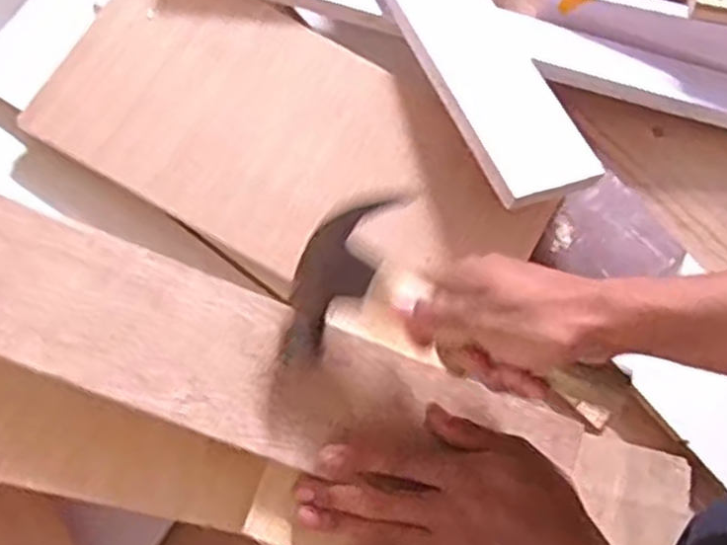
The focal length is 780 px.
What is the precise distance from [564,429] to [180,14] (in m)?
0.441

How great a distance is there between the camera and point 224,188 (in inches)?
24.28

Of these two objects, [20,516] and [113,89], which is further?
[113,89]

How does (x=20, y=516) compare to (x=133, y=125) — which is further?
(x=133, y=125)

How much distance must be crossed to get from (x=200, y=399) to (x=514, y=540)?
217 millimetres

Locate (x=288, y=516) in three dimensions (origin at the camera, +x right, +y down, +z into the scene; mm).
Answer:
(-49, 160, 521)

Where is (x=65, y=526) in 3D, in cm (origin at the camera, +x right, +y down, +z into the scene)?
(-20.3, 17.3, 54.5)

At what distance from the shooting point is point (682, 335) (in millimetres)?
425

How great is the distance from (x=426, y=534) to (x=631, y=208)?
0.315 m

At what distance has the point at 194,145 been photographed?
2.033ft

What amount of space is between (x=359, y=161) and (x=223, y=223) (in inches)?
4.65

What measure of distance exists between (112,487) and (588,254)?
1.287ft

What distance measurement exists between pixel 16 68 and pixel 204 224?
0.204 m

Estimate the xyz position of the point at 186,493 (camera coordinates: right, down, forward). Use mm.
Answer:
(-117, 146, 527)

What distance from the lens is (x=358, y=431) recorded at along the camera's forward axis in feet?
1.703

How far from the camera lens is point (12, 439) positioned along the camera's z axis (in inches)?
20.44

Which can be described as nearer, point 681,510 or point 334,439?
point 334,439

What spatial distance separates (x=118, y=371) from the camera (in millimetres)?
502

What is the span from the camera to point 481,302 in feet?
1.475

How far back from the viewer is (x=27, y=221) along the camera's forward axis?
0.507 meters

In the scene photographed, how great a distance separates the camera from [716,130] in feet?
2.247
